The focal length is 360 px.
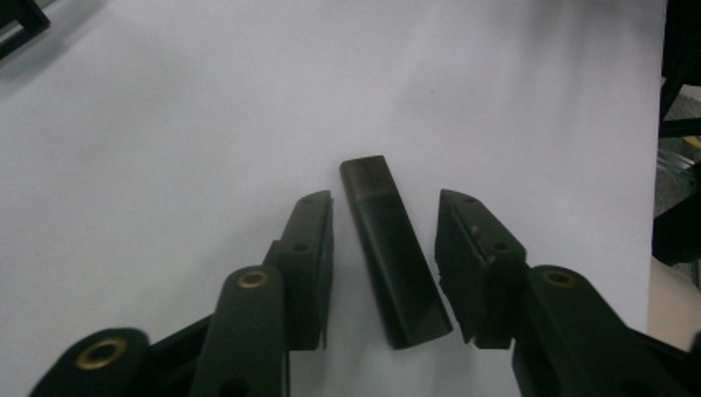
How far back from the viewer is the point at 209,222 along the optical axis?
0.112 m

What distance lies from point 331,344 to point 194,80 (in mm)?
105

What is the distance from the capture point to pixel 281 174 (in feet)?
0.404

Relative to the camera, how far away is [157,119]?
0.123m

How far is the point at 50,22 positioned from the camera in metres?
0.122

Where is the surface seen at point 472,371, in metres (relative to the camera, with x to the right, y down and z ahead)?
(0.037, 0.053, 0.109)

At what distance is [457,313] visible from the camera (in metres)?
0.094

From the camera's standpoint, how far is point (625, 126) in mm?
168

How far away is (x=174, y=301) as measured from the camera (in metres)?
0.100

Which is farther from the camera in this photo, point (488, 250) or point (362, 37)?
point (362, 37)

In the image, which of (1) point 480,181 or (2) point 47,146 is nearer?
(2) point 47,146

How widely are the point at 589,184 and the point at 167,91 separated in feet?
0.556

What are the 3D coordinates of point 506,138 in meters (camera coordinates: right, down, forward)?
(0.065, -0.026, 0.150)

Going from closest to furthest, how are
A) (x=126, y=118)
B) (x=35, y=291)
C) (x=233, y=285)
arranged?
(x=233, y=285) < (x=35, y=291) < (x=126, y=118)

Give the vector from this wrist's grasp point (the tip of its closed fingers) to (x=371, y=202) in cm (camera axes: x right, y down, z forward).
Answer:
(-0.3, -0.6, 0.3)

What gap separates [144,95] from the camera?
0.412ft

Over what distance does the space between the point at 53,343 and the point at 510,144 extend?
0.540ft

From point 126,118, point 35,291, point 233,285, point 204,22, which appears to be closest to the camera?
point 233,285

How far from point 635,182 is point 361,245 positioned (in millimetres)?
128

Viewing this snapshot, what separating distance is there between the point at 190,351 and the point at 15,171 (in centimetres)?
9.2

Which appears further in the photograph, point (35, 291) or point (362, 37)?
point (362, 37)

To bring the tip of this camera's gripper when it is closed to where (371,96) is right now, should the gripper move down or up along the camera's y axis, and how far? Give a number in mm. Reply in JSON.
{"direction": "up", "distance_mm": 49}

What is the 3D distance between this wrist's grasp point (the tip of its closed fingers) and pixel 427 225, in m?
0.021

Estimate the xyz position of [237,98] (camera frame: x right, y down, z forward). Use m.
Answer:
(-0.042, -0.037, 0.132)

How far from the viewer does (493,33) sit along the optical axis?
17.7 cm

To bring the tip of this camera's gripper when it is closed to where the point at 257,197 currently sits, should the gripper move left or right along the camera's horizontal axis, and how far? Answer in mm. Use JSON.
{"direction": "left", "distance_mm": 40}
